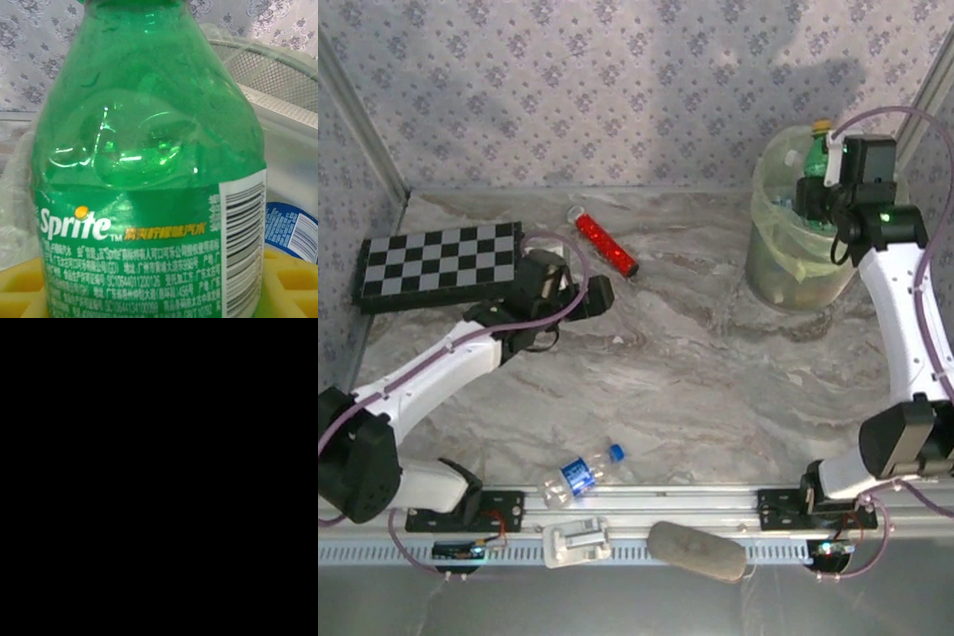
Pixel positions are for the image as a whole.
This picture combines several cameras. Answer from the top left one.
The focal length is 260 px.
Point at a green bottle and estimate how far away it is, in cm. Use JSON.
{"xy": [148, 166], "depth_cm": 5.2}
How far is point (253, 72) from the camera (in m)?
0.255
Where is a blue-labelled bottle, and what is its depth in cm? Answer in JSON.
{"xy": [293, 232], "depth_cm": 18.1}
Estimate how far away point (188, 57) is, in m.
0.064
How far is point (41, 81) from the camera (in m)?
0.490
